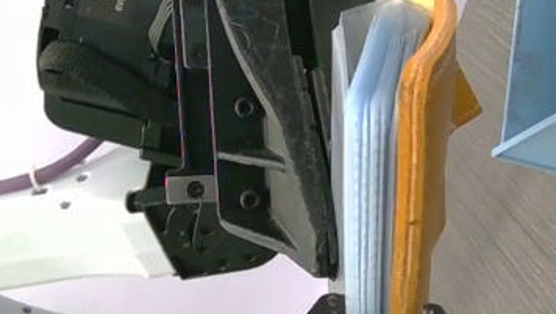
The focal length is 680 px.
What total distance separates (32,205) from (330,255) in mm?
250

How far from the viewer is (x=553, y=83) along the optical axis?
353 millimetres

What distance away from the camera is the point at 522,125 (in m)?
0.346

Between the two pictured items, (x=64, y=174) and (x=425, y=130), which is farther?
(x=64, y=174)

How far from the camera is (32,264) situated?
381mm

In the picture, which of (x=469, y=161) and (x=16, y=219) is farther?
(x=469, y=161)

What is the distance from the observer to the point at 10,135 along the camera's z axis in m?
0.736

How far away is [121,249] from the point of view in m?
0.366

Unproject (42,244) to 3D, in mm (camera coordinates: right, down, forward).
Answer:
(-120, 47, 373)

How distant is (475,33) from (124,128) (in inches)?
15.02

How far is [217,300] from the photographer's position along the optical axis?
0.830 m

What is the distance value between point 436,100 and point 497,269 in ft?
1.275

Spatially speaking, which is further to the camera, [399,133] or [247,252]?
[247,252]

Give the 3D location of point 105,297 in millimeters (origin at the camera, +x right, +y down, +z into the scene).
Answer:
(-196, 165, 813)

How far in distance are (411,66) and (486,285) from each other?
1.322 ft

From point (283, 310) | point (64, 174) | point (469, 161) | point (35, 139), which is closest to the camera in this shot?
point (64, 174)

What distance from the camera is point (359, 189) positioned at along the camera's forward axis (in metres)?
0.100

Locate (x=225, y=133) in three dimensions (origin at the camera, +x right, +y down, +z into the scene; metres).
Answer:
(-0.016, -0.007, 0.224)

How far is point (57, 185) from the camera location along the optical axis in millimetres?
375

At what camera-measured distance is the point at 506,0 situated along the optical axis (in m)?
0.554

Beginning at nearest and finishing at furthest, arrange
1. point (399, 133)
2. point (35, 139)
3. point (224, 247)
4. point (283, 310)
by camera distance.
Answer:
point (399, 133), point (224, 247), point (35, 139), point (283, 310)

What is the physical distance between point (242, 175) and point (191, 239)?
0.141 meters
